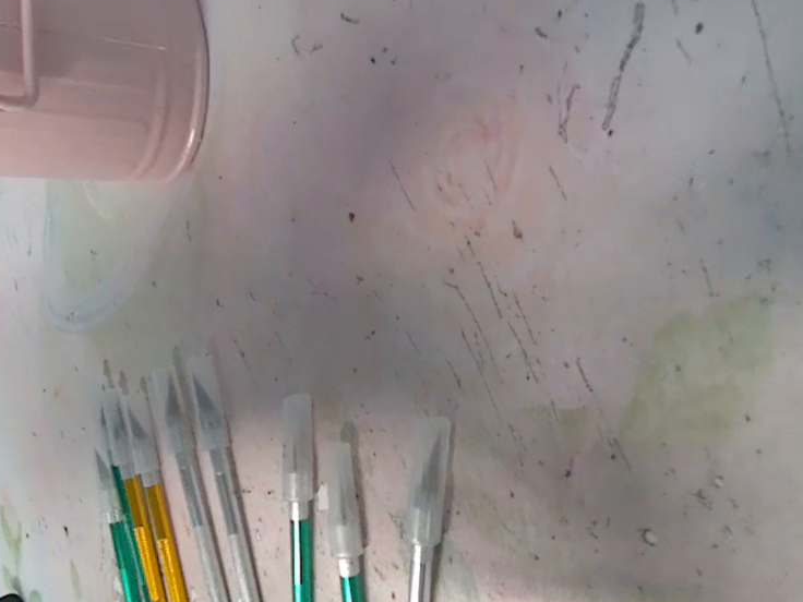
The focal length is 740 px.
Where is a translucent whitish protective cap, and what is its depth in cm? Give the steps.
Location: (434, 436)
Edge pixels: (423, 545), (435, 418)
Span in pixels = √((435 − 423)² + (545 − 418)²) = 128 px
Actual span ≈ 4.1 cm
Distance = focal length × actual span ÷ span in pixels = 740 × 4.1 ÷ 128 = 23.7 cm
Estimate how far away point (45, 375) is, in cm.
49.7
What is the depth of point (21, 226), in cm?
48.5
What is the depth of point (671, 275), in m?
0.185
